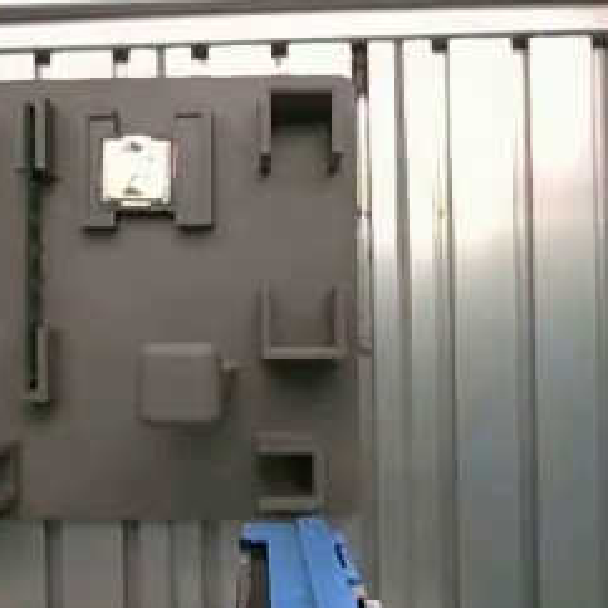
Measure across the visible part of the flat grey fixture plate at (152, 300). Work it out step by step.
Real size ≈ 21.6 cm
Edge pixels: (146, 78), (153, 517)
Size in pixels = √((153 − 146)² + (517 − 78)²) = 439 px
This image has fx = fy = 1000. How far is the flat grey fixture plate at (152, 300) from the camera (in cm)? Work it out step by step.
Distance = focal length × real size ÷ size in pixels = 1000 × 21.6 ÷ 439 = 49.2 cm
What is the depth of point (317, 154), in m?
0.485
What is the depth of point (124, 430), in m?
0.490
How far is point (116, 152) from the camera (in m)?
0.475
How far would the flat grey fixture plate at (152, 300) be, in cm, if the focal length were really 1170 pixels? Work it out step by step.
Distance = focal length × real size ÷ size in pixels = 1170 × 21.6 ÷ 439 = 57.6 cm
